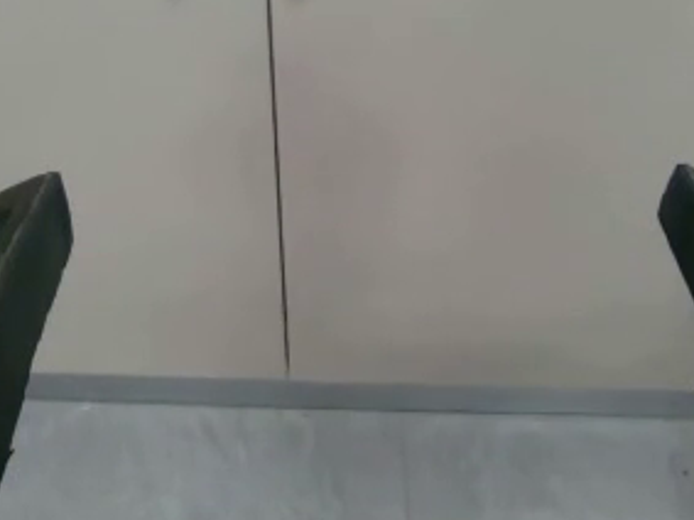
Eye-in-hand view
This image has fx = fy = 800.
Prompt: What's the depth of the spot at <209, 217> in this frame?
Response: Around 66.7 centimetres.

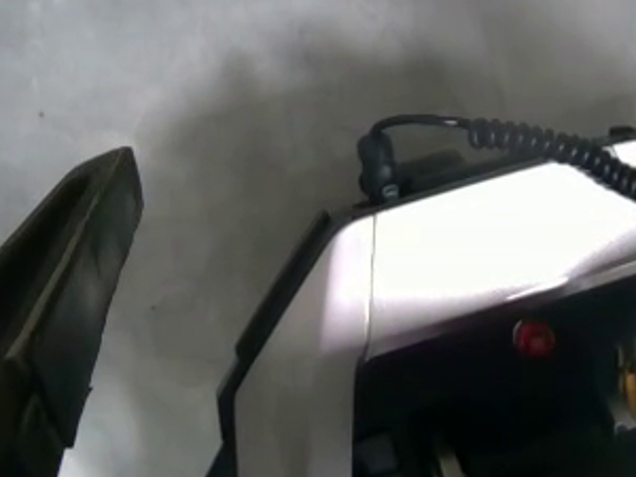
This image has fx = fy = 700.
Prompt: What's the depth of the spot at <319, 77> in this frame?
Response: Around 67.2 centimetres.

